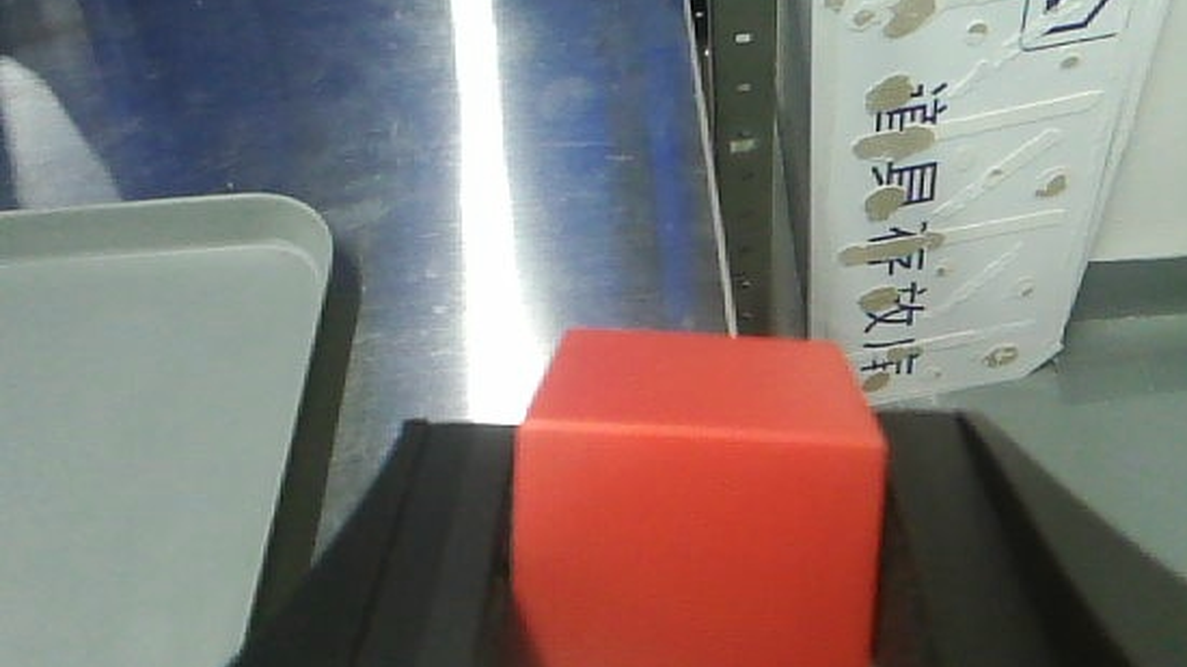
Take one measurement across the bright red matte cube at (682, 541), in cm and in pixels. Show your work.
Physical span ≈ 3.3 cm
Opposite edges: (512, 541), (879, 541)
Apparent span = 879 - 512 = 367 px
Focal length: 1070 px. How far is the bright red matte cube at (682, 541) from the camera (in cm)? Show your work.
Depth = focal length × physical span / apparent span = 1070 × 3.3 / 367 = 9.6 cm
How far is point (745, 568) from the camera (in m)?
0.098
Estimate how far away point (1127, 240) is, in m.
1.184
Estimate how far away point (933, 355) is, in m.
1.225
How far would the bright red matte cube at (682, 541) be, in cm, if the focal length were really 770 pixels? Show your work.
Depth = focal length × physical span / apparent span = 770 × 3.3 / 367 = 6.9 cm
